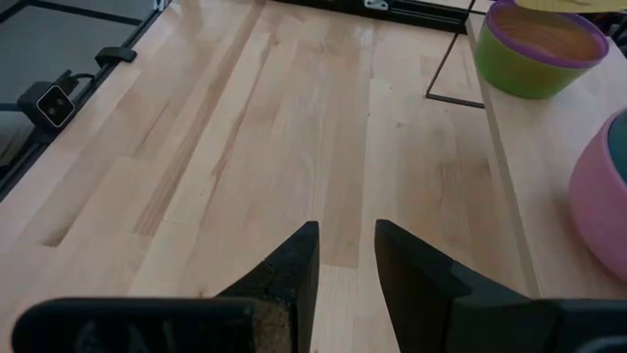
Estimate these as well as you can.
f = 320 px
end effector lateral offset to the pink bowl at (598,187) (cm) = right 16.9
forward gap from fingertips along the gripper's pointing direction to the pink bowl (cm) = 9.0
